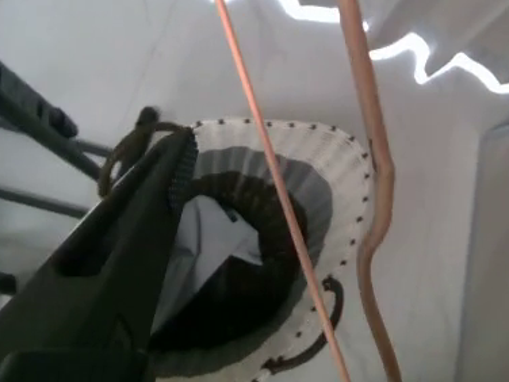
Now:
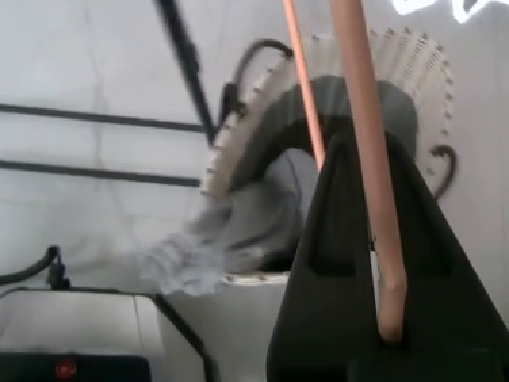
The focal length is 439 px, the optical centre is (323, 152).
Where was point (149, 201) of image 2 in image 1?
[28, 225]
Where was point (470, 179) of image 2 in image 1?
[390, 257]
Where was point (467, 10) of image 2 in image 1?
[429, 72]
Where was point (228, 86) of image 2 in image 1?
[146, 110]
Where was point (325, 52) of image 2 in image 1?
[236, 131]
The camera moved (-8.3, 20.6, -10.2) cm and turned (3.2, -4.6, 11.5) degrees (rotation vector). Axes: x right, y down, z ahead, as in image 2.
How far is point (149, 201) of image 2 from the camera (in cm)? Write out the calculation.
Same point in image 1: (28, 225)
Lens distortion: small
With the camera's turn undone = (28, 225) rotated by (-3.2, 4.6, -11.5) degrees = (95, 299)
Shift in y = 299 − 201 = 98 px
Pixels from centre = 299 − 152 = 147 px
Depth = (focal length × move down − pixels from centre × move ahead) ÷ shift = (439 × 20.6 − 147 × (-10.2)) ÷ 98 = (9043.4 − (-1499.4)) ÷ 98 = 10542.8 ÷ 98 = 107.6 cm
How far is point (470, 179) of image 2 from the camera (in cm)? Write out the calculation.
Same point in image 1: (390, 257)
Lens distortion: small
With the camera's turn undone = (390, 257) rotated by (-3.2, 4.6, -11.5) degrees = (450, 266)
Shift in y = 266 − 179 = 87 px
Pixels from centre = 266 − 152 = 114 px
Depth = (focal length × move down − pixels from centre × move ahead) ÷ shift = (439 × 20.6 − 114 × (-10.2)) ÷ 87 = (9043.4 − (-1162.8)) ÷ 87 = 10206.2 ÷ 87 = 117.3 cm
